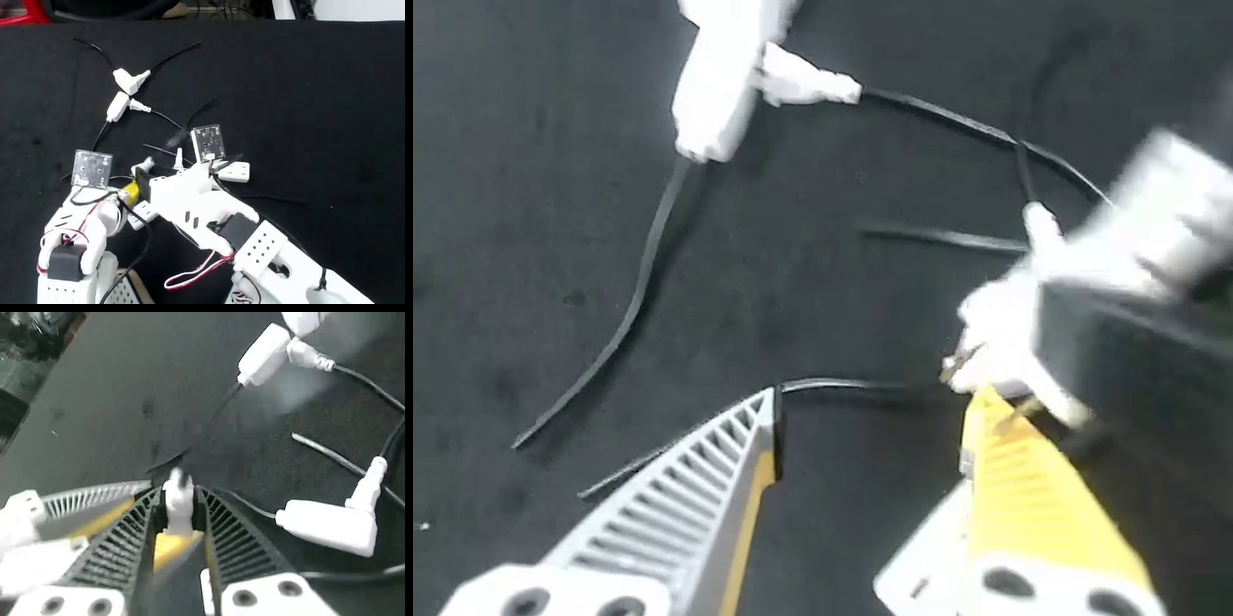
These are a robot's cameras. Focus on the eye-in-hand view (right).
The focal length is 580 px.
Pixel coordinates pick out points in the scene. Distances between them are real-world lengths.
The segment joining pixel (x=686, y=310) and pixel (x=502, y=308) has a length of 7.4 centimetres.
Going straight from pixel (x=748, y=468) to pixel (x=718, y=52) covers 20.9 centimetres.
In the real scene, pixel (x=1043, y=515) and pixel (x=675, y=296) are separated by 17.3 centimetres, point to point.
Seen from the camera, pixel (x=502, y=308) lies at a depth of 23.4 centimetres.
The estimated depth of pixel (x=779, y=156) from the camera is 26.0 centimetres.
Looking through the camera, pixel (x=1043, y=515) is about 8.9 centimetres away.
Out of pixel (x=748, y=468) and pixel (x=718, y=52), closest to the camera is pixel (x=748, y=468).
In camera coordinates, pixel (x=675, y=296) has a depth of 23.3 centimetres.
